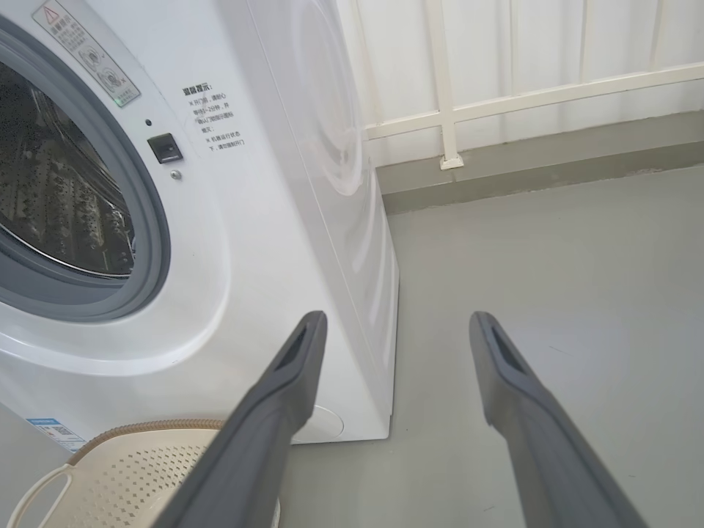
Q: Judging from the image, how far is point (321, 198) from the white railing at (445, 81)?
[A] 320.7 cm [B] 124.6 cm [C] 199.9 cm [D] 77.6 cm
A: D
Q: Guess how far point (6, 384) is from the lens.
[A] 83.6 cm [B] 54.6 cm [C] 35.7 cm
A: B
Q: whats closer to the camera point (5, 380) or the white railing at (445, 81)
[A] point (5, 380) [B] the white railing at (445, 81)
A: A
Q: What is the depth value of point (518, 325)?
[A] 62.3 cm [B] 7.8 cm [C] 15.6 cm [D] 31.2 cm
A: A
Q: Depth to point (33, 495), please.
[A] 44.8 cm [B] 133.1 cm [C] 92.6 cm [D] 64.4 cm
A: A
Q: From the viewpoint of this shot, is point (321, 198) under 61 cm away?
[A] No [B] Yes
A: B
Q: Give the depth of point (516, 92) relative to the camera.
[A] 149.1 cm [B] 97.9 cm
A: B
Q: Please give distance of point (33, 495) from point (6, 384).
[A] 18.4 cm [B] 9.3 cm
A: A
